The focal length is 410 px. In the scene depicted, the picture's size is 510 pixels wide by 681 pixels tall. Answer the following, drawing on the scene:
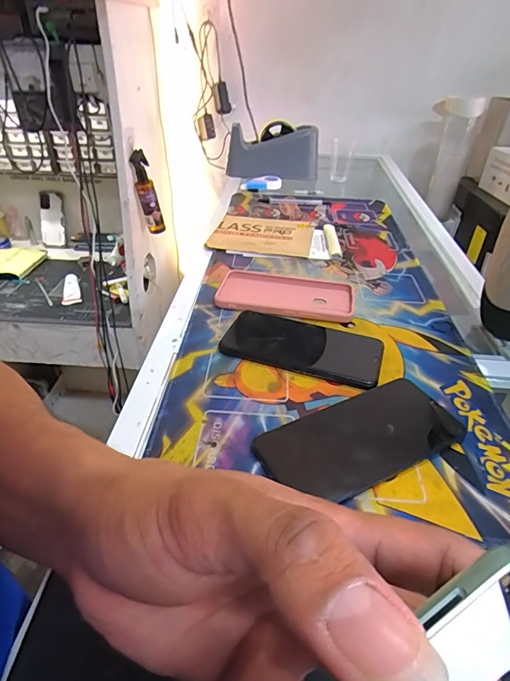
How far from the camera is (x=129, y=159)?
776 mm

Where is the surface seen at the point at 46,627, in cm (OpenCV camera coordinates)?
(-11.2, 15.4, 22.1)

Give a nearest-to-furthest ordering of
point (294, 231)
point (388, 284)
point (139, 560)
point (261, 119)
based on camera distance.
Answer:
point (139, 560) < point (388, 284) < point (294, 231) < point (261, 119)

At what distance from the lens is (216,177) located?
3.772ft

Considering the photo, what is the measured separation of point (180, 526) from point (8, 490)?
4.83 inches

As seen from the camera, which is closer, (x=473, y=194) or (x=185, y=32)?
(x=185, y=32)

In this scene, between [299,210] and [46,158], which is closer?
[299,210]

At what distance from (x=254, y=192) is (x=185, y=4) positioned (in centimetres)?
44.9

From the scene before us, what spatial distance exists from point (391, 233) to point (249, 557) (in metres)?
0.646

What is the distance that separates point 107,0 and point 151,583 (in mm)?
797

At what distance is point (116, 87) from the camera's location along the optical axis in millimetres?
701

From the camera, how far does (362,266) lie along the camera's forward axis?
0.578 m

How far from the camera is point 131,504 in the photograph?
0.420 feet

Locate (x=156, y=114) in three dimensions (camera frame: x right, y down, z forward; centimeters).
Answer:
(-21.6, -49.2, 89.6)

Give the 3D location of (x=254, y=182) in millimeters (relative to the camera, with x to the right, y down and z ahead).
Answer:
(-1, -323, 840)

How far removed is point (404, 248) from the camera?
0.624 m

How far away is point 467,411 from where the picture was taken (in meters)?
0.358

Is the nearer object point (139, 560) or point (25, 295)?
point (139, 560)

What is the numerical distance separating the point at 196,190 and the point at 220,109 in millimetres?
222

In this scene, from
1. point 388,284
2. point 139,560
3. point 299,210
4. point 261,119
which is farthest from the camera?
point 261,119

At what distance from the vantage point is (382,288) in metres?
0.532

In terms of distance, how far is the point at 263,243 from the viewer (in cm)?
62.2

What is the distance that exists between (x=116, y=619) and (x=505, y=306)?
1.385 feet
